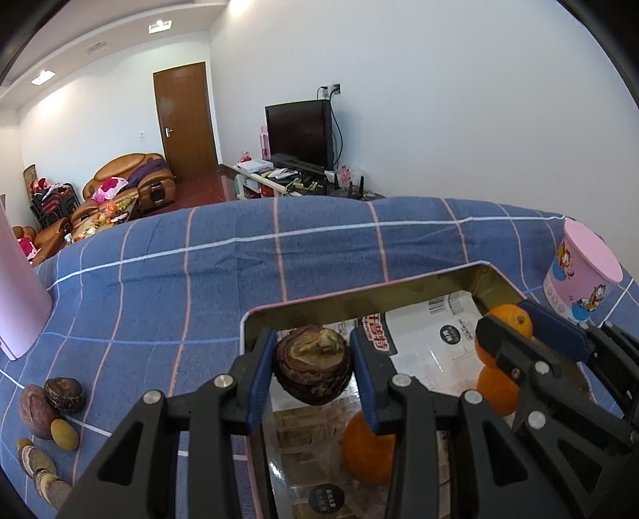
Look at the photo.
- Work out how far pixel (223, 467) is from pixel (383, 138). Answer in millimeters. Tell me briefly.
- Around 1361 mm.
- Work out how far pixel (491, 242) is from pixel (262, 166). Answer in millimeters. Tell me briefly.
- Around 1924 mm.
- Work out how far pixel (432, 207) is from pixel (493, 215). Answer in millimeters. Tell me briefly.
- Around 82 mm.
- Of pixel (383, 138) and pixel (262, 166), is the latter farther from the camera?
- yes
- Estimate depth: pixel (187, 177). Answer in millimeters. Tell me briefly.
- 3526 mm from the camera.
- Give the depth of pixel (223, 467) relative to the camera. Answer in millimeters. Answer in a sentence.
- It's roughly 42 mm from the lens.
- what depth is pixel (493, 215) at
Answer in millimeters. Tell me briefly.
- 216 mm or so.
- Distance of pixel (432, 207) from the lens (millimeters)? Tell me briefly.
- Estimated at 223 mm.
